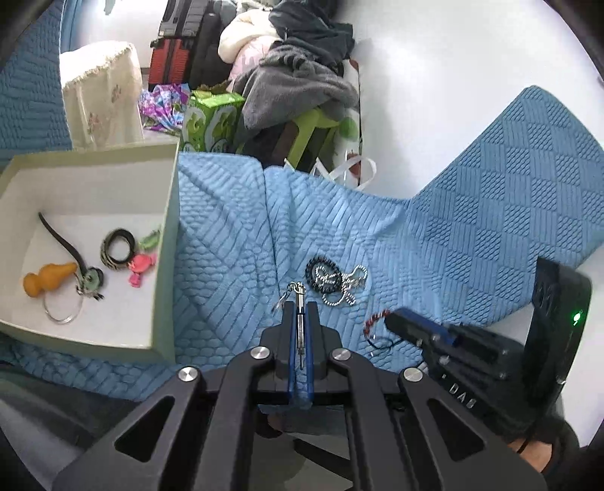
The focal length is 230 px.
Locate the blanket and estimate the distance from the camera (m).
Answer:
(234, 234), 0.274 m

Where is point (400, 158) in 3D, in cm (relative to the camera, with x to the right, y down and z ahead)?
(31.8, -28.4, 63.8)

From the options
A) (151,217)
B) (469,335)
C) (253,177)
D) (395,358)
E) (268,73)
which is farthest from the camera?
(268,73)

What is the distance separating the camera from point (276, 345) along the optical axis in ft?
0.278

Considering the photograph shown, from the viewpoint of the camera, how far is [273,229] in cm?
30.4

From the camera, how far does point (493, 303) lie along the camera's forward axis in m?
0.315

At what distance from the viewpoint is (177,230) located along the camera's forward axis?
0.819 ft

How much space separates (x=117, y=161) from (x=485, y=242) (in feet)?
1.893

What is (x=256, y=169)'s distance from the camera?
0.358 m

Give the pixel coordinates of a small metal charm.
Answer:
(299,302)

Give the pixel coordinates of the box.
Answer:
(164,272)

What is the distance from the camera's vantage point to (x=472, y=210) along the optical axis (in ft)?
1.239

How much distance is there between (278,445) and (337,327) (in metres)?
0.483

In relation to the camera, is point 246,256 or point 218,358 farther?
point 246,256

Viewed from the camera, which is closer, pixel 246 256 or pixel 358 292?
pixel 246 256

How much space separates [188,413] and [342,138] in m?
0.866

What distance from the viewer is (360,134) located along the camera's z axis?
787 mm

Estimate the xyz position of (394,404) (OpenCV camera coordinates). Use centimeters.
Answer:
(3.2, 5.3, 6.1)

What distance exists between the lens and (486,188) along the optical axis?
0.344 meters

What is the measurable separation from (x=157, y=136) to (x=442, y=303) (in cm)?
126.8
